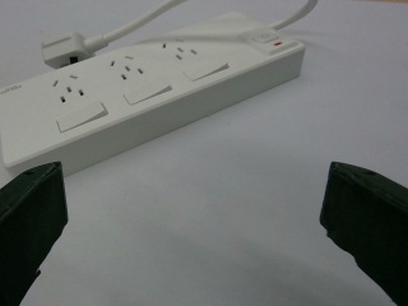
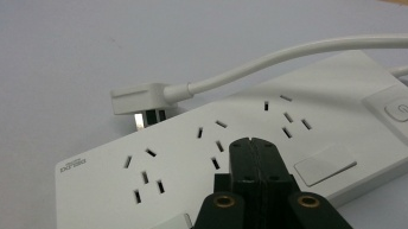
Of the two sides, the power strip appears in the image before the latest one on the left.
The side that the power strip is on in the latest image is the right.
